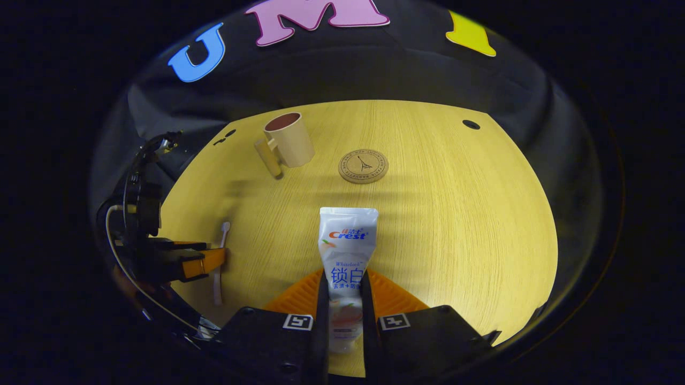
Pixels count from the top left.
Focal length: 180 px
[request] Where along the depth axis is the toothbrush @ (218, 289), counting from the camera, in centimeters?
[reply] 20.7 cm
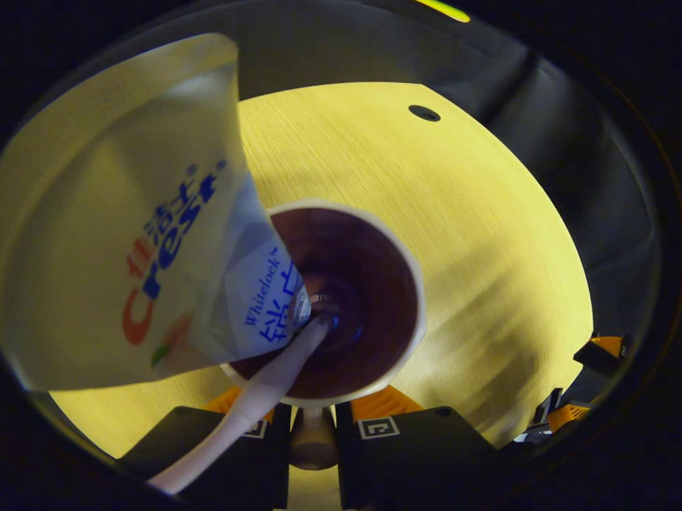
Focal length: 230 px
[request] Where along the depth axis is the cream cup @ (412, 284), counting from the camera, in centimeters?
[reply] 8.4 cm
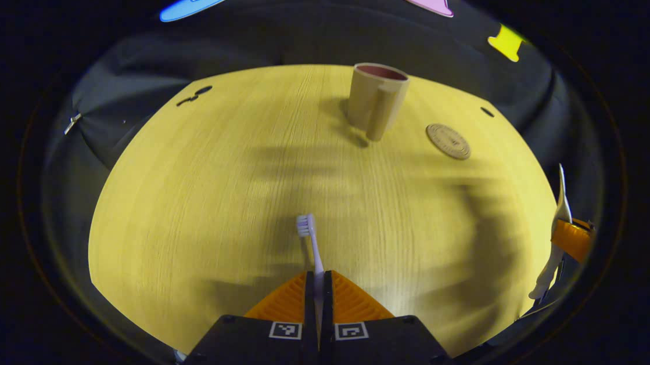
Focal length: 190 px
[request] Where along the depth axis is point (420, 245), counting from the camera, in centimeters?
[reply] 17.2 cm
